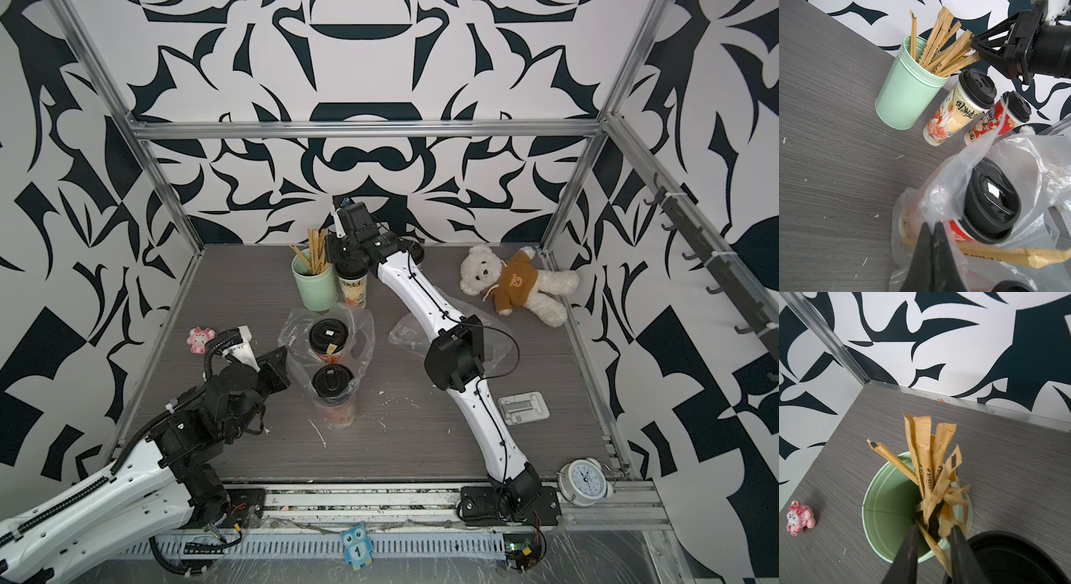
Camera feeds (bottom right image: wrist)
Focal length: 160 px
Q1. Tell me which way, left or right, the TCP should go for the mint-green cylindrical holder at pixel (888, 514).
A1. left

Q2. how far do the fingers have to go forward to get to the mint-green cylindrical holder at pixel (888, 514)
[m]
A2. 0.082 metres

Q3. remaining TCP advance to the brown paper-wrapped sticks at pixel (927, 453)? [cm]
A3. 5.4 centimetres

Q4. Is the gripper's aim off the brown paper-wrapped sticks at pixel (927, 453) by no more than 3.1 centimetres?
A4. yes

